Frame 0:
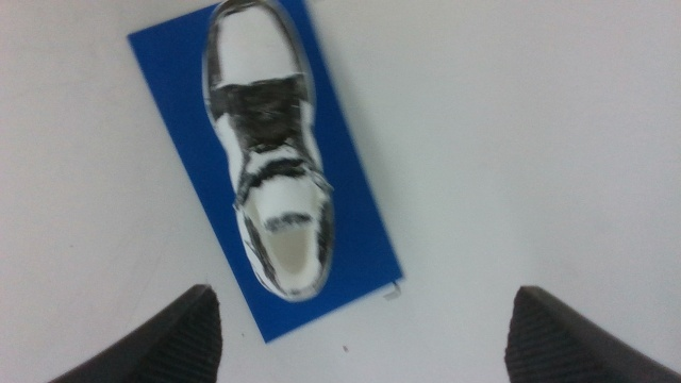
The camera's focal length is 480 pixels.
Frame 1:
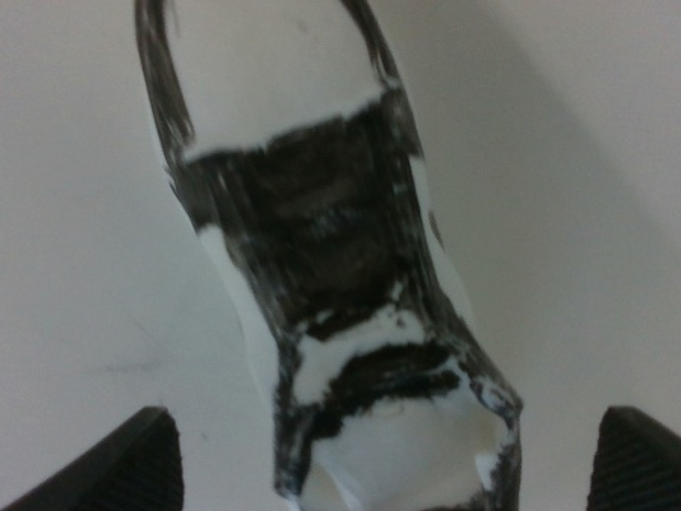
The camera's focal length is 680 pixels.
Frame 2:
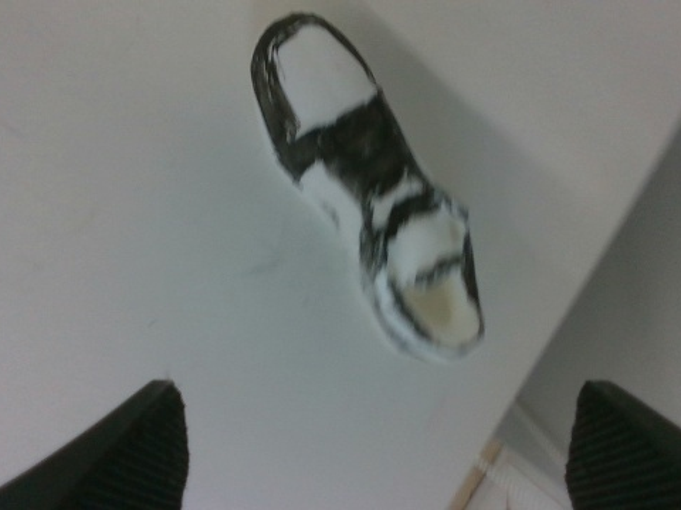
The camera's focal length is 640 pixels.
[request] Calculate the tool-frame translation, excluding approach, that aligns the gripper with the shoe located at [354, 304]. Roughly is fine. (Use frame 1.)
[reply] Slide 6 mm to the left and 29 mm up.
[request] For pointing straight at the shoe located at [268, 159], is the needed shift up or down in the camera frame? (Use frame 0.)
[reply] In the picture, up.
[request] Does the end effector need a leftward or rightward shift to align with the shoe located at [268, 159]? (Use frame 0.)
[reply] That's left.
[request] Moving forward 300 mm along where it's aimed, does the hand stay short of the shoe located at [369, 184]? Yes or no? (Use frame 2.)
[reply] no
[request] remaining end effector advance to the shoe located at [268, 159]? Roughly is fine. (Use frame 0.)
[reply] Looks like 102 mm.
